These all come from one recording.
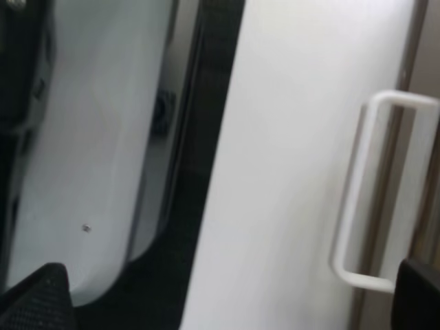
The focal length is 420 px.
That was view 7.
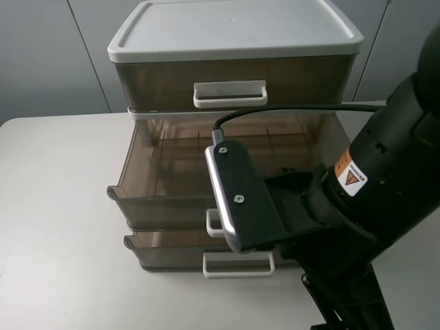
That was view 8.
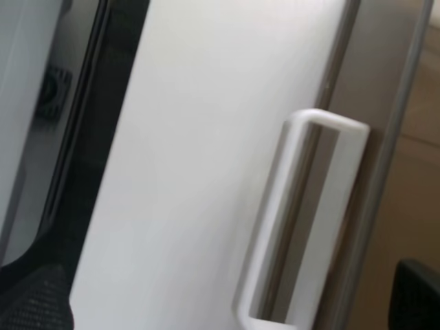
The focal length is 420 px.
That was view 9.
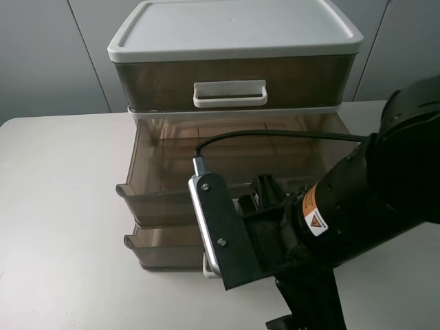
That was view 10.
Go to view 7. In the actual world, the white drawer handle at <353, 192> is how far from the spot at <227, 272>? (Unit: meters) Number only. 0.117
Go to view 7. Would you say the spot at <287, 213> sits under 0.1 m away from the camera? no
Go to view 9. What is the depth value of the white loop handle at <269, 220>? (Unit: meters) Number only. 0.179
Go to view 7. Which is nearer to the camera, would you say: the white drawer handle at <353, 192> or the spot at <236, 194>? white drawer handle at <353, 192>
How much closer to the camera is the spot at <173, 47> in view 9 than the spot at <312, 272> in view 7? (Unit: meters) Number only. 0.052
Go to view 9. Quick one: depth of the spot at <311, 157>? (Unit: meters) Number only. 0.230
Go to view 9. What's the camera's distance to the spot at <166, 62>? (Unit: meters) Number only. 0.235
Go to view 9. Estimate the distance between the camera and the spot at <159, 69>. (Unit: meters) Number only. 0.235
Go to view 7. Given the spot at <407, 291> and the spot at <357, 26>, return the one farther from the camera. spot at <357, 26>
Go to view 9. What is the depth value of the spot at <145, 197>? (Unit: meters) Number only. 0.240
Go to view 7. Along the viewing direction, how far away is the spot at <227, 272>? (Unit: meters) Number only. 0.291
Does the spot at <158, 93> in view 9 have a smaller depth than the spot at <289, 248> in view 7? yes
